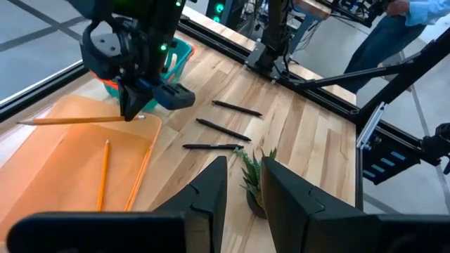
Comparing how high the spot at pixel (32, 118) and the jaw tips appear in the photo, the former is higher.
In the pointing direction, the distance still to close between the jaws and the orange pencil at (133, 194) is 249mm.
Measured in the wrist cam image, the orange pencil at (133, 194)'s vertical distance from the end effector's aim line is 198mm down.
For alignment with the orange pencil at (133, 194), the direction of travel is left.
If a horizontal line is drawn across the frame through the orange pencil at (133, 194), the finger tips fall above it.
